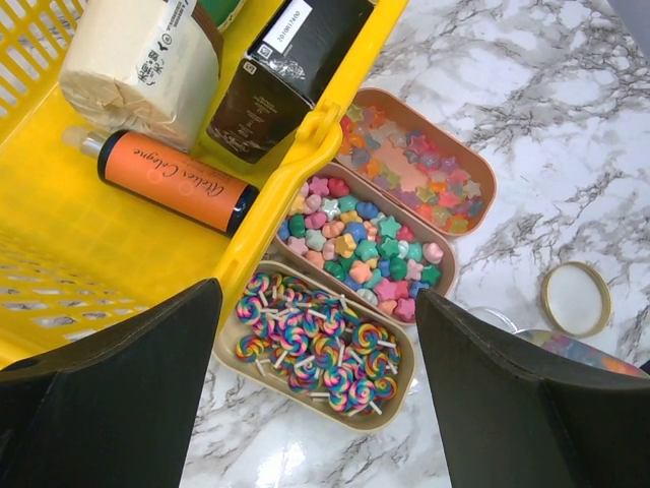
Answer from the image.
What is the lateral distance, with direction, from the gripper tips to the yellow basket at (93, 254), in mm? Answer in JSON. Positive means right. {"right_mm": -213}
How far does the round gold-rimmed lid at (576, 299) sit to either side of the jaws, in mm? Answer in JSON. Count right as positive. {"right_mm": 296}
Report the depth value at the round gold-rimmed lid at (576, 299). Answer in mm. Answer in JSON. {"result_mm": 459}
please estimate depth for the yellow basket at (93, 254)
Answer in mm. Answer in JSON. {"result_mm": 370}
